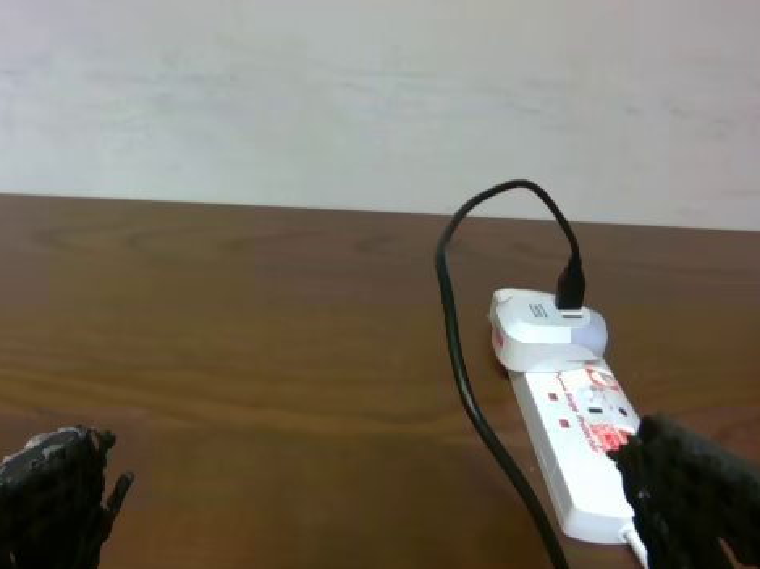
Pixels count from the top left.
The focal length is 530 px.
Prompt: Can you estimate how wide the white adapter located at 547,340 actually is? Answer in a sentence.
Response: I'd say 7.0 cm.

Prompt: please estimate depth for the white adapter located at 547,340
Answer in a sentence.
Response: I'd say 33.1 cm.

